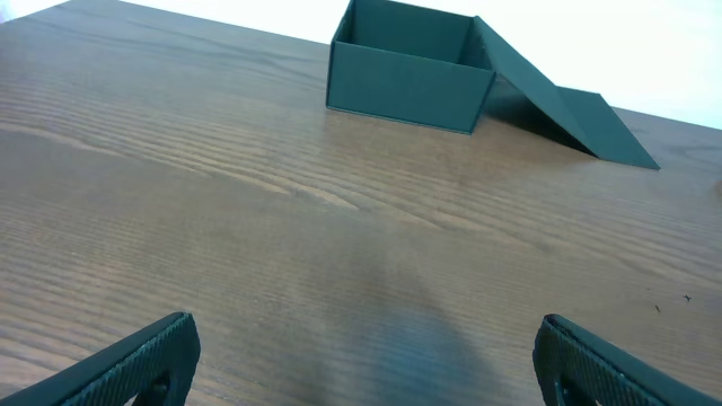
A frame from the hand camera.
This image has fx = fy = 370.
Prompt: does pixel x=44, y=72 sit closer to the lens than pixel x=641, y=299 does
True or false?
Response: False

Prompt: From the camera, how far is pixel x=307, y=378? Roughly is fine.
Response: ~9 inches

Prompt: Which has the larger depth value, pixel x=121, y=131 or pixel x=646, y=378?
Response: Pixel x=121, y=131

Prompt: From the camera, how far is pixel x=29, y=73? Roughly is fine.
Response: ~16 inches

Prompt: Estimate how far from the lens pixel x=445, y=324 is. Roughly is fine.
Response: ~10 inches

